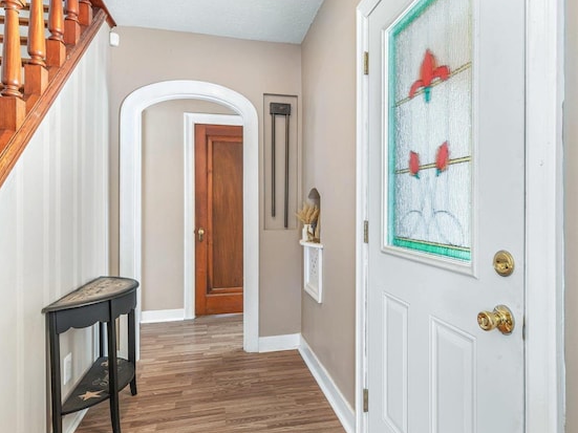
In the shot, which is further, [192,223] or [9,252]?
[192,223]

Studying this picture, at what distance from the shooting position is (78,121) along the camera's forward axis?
2.04 m

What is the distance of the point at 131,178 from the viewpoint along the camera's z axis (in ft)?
8.68

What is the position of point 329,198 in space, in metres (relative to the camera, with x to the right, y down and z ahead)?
(0.27, -0.12, 2.20)

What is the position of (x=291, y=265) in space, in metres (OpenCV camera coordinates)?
(0.02, 0.43, 2.91)

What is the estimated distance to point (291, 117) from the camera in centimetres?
290

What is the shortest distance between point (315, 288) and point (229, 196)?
1793 millimetres

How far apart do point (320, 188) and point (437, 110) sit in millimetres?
1300

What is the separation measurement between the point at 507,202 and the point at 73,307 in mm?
1882

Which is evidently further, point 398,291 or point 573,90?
point 398,291

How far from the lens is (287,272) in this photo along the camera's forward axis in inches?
114

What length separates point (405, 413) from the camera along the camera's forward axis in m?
1.33

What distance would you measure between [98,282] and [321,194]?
1576 millimetres

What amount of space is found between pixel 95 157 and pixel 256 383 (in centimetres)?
190

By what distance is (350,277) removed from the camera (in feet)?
6.08

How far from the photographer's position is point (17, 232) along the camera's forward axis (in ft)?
4.62

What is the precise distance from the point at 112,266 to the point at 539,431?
2.67 metres

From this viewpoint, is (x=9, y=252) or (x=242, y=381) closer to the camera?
(x=9, y=252)

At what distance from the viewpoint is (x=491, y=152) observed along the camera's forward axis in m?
0.89

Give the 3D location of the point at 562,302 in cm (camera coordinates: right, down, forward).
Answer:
(61, 19, 73)

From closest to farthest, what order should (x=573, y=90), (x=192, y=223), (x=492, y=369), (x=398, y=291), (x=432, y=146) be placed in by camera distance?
(x=573, y=90) → (x=492, y=369) → (x=432, y=146) → (x=398, y=291) → (x=192, y=223)

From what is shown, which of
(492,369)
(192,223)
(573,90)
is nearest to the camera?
(573,90)

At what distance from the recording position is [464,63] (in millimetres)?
1005
